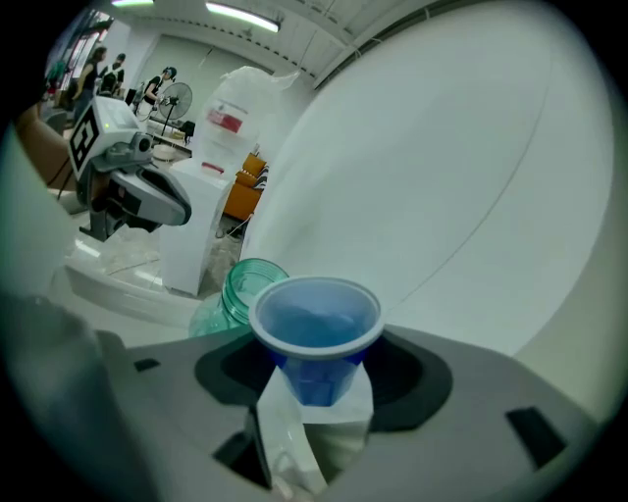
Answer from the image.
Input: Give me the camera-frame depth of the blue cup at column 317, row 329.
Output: The blue cup at column 317, row 329 appears at a camera distance of 4.1in.
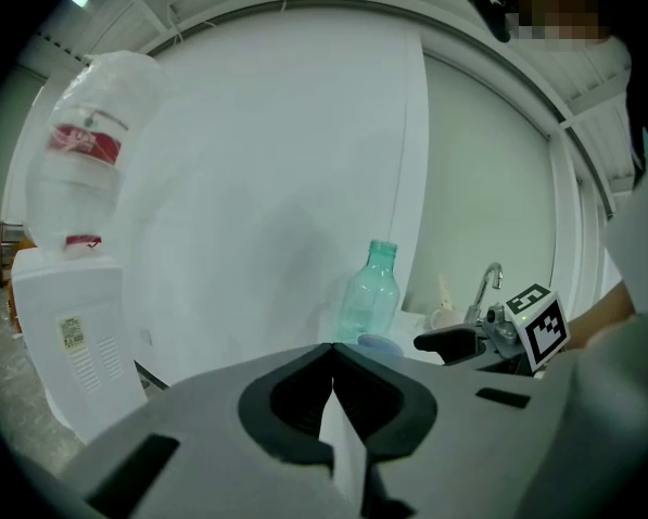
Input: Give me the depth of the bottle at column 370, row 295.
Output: The bottle at column 370, row 295 appears at a camera distance of 13.1in.
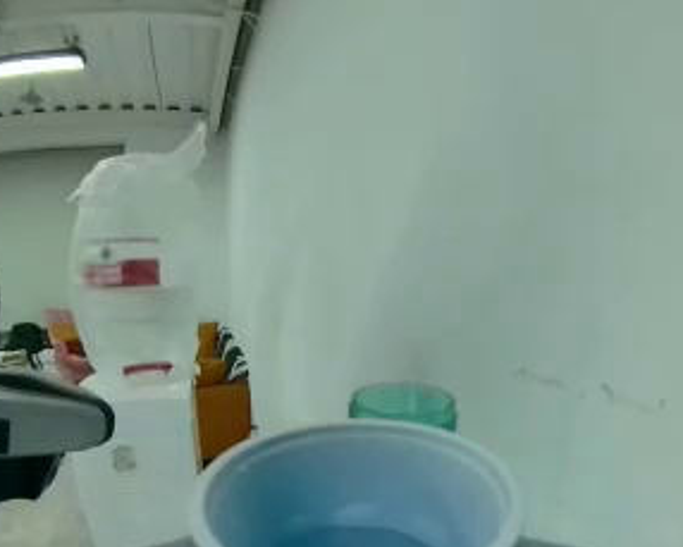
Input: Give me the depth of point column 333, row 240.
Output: Point column 333, row 240 appears at a camera distance of 25.8in.
